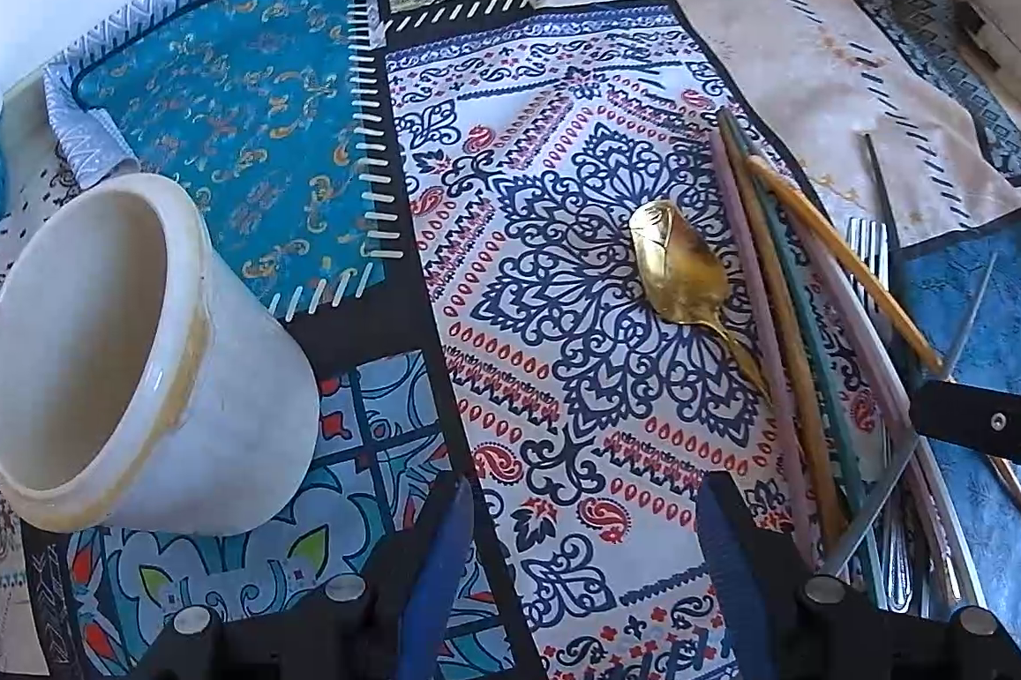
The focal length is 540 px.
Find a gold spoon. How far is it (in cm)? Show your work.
Pixel: (681, 275)
Edges: (634, 211), (771, 402)
Size in pixels = sqrt((771 - 634)^2 + (402 - 211)^2) = 235 px
Actual size: about 8.5 cm
Depth = focal length * actual size / size in pixels = 540 * 8.5 / 235 = 19.5 cm
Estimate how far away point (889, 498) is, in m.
0.17
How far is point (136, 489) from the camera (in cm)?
8.2
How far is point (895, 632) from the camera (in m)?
0.07
